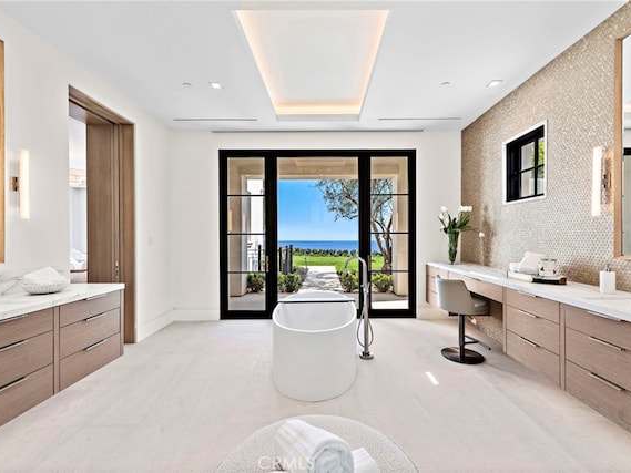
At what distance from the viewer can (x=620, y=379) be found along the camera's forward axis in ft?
5.22

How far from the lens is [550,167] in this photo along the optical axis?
2747 mm

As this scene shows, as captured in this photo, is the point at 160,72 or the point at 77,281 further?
the point at 77,281

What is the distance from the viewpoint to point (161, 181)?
14.2 feet

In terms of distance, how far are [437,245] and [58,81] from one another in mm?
4495

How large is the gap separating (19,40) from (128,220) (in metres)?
1.82

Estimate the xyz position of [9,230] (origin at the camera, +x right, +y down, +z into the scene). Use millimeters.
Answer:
(-2050, -37, 2200)

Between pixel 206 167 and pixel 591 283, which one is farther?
pixel 206 167

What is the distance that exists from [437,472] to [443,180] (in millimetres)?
3759

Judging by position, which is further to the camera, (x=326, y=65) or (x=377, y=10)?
(x=326, y=65)

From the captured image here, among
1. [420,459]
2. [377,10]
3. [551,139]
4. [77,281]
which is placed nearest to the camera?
[420,459]

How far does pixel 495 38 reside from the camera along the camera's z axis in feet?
7.57

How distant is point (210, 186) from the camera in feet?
15.1

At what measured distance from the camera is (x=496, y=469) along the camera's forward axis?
1.65 metres

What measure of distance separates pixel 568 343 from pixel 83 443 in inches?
117

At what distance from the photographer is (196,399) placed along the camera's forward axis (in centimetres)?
241

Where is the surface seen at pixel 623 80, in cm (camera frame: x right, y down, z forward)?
(204, -103, 205)

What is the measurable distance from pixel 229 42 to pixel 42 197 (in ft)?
6.01

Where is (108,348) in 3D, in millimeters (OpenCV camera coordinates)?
(-1614, 875, 2538)

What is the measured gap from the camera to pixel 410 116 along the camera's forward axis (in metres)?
3.94

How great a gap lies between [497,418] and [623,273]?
1265 millimetres

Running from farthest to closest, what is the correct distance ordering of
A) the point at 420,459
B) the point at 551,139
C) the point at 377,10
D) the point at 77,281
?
1. the point at 77,281
2. the point at 551,139
3. the point at 377,10
4. the point at 420,459

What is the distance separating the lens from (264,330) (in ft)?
13.5
